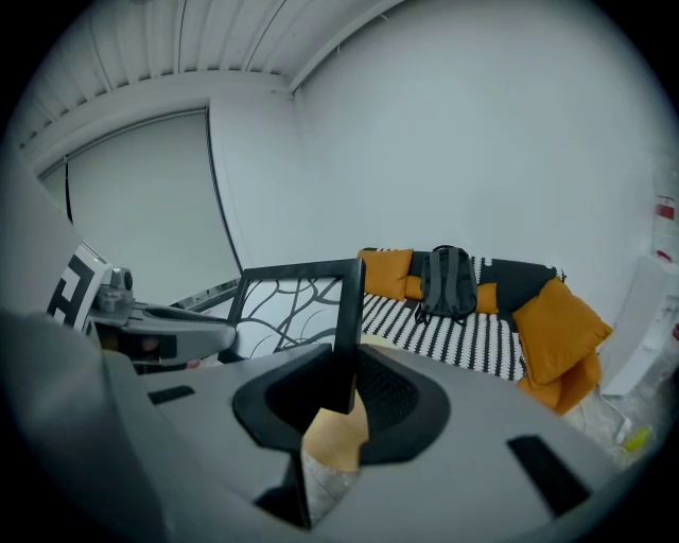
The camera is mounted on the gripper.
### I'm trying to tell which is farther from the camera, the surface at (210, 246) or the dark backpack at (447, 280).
surface at (210, 246)

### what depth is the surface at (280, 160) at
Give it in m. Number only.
1.50

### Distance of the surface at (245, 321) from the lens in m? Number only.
0.14

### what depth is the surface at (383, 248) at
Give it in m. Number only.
1.38

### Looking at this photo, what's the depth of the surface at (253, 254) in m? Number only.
1.54

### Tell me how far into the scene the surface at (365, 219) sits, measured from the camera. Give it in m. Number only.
1.42

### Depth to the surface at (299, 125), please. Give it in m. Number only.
1.53

